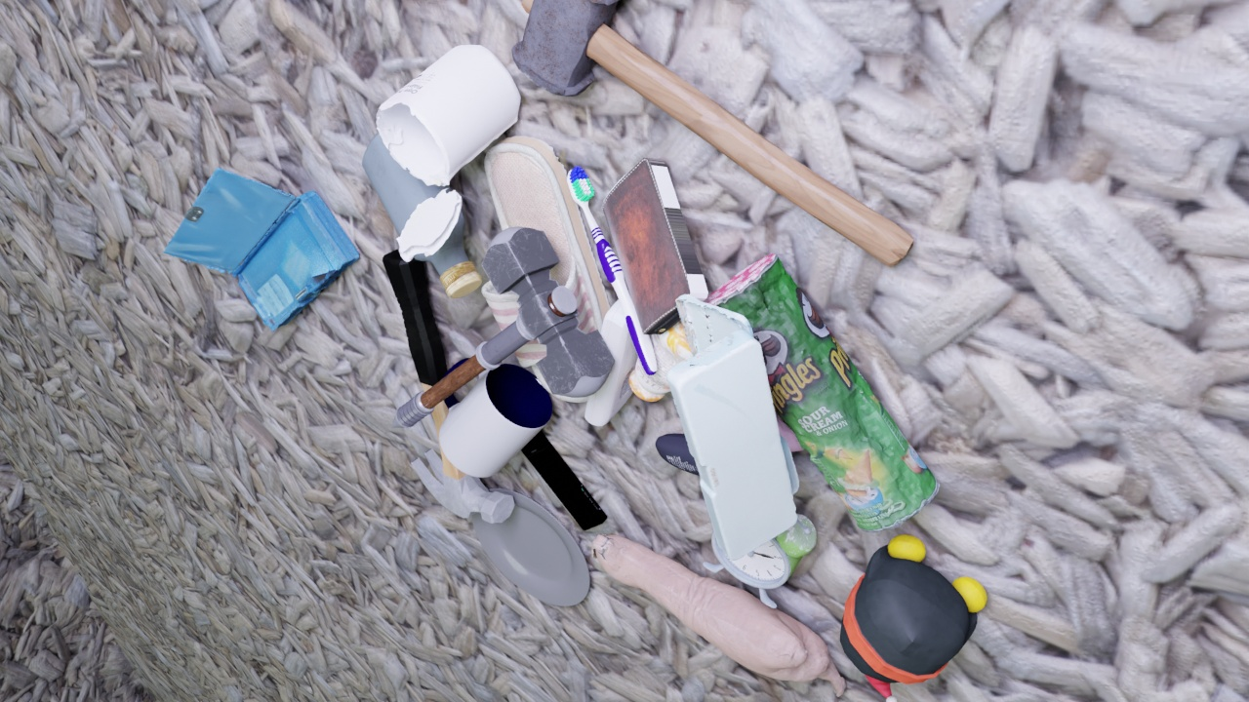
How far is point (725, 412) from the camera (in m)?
0.628
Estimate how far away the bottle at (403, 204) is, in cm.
82.2
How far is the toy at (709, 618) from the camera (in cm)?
91.0
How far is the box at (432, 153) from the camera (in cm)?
72.0
